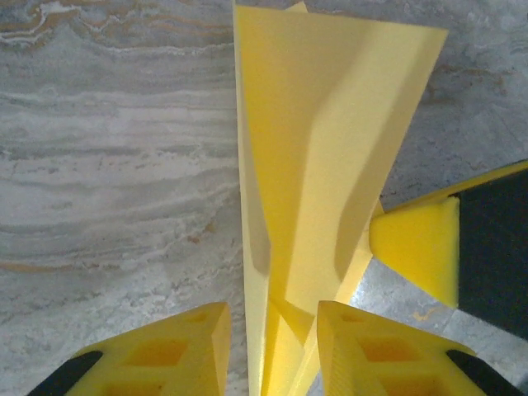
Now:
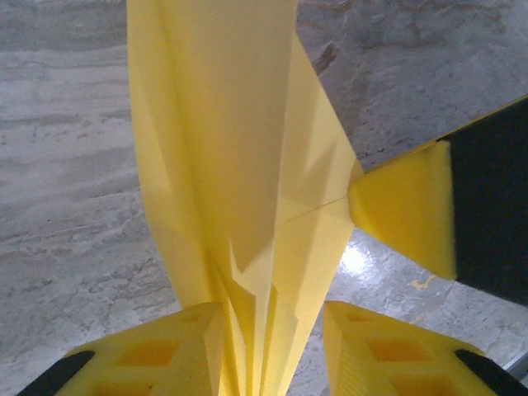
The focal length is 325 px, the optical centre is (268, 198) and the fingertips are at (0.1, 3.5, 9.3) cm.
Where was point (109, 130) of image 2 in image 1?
[163, 163]
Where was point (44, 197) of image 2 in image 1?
[101, 218]
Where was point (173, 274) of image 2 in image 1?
[206, 294]
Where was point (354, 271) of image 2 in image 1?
[363, 301]
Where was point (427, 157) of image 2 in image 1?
[440, 208]
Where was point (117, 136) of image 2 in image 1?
[169, 168]
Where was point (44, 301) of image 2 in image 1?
[91, 311]
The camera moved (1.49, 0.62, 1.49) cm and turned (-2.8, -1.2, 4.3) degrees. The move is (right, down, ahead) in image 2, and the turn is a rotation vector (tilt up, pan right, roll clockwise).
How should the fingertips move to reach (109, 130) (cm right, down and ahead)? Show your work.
In image 1: (163, 163)
Lens distortion: small
Corrected for the turn = (163, 163) rotated by (2.8, 1.2, -4.3) degrees = (167, 155)
Parallax in x = 167 - 109 = 58 px
Pixels from centre = 167 - 268 = -101 px
Depth = (focal length * move right - pixels from centre * move ahead) / parallax = (325 * 1.49 - (-101) * 1.49) / 58 = (484.25 - (-150.49)) / 58 = 634.74 / 58 = 10.9 cm
Right of the camera = (x - centre x) * depth / focal length = (109 - 268) * 10.9 / 325 = -5.3 cm
Down from the camera = (y - centre y) * depth / focal length = (130 - 198) * 10.9 / 325 = -2.3 cm
Offset = (right, down, depth) - fingertips = (-5.3, -2.3, 10.9) - (0.1, 3.5, 9.3) = (-5.4, -5.8, 1.6) cm
Is that point where the fingertips would close? no
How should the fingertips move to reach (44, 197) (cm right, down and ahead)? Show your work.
In image 1: (101, 218)
Lens distortion: small
Corrected for the turn = (101, 218) rotated by (2.8, 1.2, -4.3) degrees = (111, 214)
Parallax in x = 111 - 44 = 67 px
Pixels from centre = 111 - 268 = -157 px
Depth = (focal length * move right - pixels from centre * move ahead) / parallax = (325 * 1.49 - (-157) * 1.49) / 67 = (484.25 - (-233.93)) / 67 = 718.18 / 67 = 10.7 cm
Right of the camera = (x - centre x) * depth / focal length = (44 - 268) * 10.7 / 325 = -7.4 cm
Down from the camera = (y - centre y) * depth / focal length = (197 - 198) * 10.7 / 325 = 0.0 cm
Offset = (right, down, depth) - fingertips = (-7.4, 0.0, 10.7) - (0.1, 3.5, 9.3) = (-7.5, -3.5, 1.4) cm
Is that point where the fingertips would close? no
